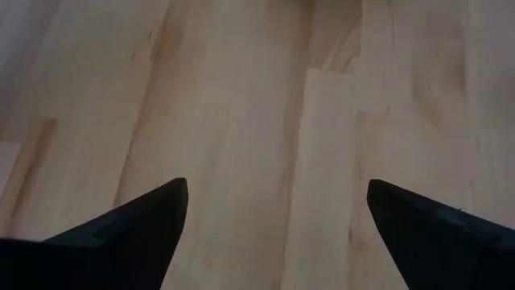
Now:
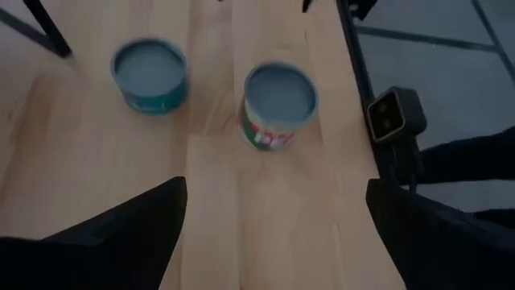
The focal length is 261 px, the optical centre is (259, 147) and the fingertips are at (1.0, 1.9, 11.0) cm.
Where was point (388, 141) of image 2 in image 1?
out of view
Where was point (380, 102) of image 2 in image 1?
out of view
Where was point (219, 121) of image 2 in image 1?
[341, 59]
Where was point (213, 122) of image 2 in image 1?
[335, 59]
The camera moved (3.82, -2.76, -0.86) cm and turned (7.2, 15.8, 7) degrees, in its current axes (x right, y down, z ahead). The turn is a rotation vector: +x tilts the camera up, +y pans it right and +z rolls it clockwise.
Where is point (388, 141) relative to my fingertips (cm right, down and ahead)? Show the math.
Same point in image 1: out of view, so can't triangulate
Depth by eye ~ 26.1 cm
Right of the camera = (x - centre x) * depth / focal length = (388 - 259) * 26.1 / 261 = 12.9 cm
Down from the camera = (y - centre y) * depth / focal length = (141 - 147) * 26.1 / 261 = -0.6 cm
From the fingertips = (right, down, depth) - fingertips = (12.9, -0.6, 26.1) - (1.0, 1.9, 11.0) = (11.9, -2.5, 15.1) cm
Would the fingertips close on that exact spot? no
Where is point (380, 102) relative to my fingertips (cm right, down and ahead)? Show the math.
Same point in image 1: out of view, so can't triangulate
Depth by eye ~ 26.9 cm
Right of the camera = (x - centre x) * depth / focal length = (380 - 259) * 26.9 / 261 = 12.5 cm
Down from the camera = (y - centre y) * depth / focal length = (102 - 147) * 26.9 / 261 = -4.6 cm
From the fingertips = (right, down, depth) - fingertips = (12.5, -4.6, 26.9) - (1.0, 1.9, 11.0) = (11.5, -6.5, 15.9) cm
Would the fingertips close on that exact spot? no
